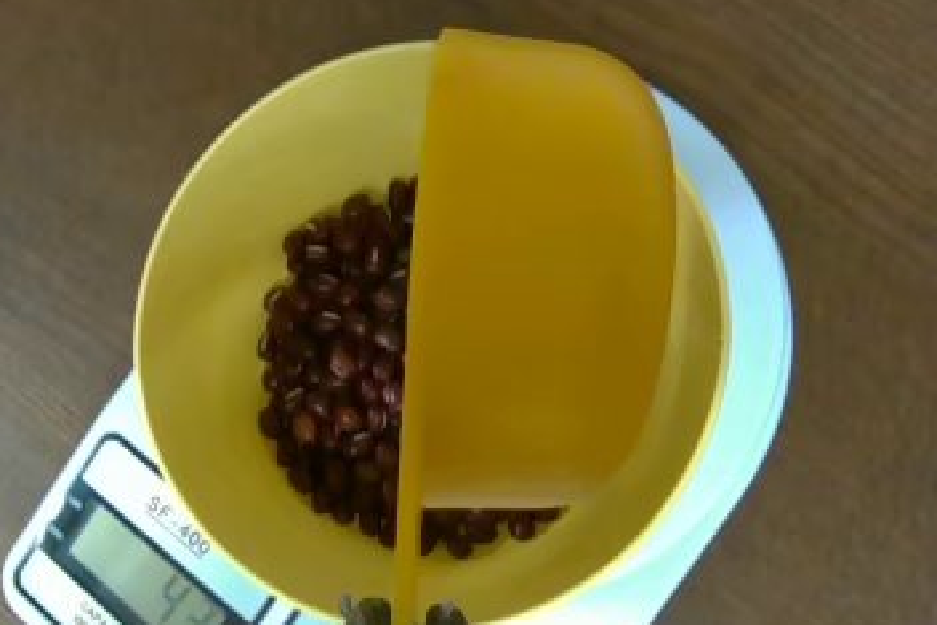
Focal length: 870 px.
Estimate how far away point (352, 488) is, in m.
0.204
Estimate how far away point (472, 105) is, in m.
0.107
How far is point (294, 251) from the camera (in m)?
0.215
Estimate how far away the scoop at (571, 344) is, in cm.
10.7
